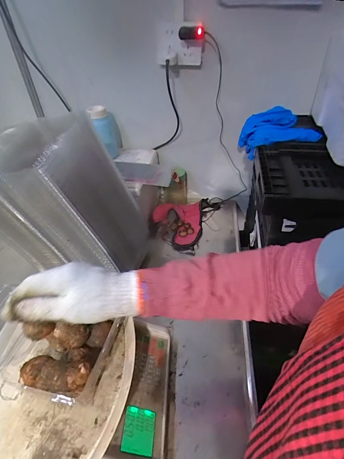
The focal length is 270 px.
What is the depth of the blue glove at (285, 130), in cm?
69.1
